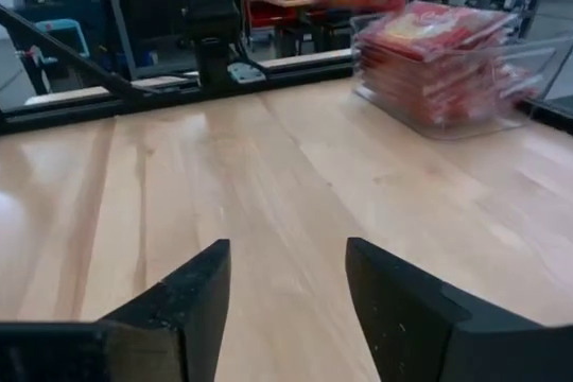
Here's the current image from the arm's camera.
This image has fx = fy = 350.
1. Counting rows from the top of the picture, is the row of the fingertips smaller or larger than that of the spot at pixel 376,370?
smaller
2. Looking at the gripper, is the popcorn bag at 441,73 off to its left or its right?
right
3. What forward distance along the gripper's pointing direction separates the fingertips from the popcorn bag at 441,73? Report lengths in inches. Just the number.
12.1
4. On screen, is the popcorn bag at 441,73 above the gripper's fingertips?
yes
